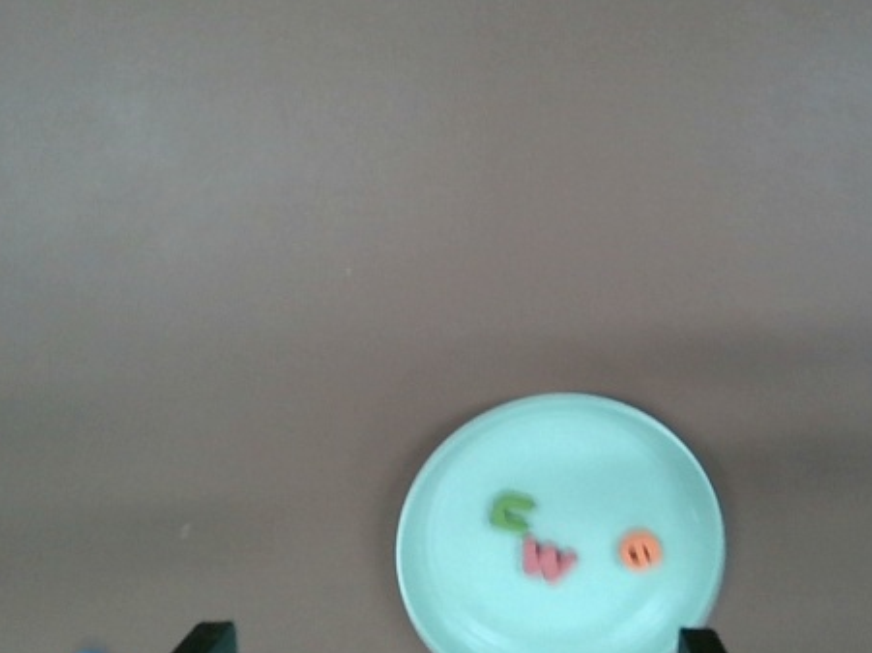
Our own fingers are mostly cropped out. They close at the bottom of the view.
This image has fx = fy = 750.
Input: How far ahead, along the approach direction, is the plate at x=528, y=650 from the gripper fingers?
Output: Around 30.0 cm forward.
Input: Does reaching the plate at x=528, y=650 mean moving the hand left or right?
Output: Right, that's it.
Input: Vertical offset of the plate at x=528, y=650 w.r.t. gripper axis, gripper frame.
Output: 15.5 cm down in the wrist view.
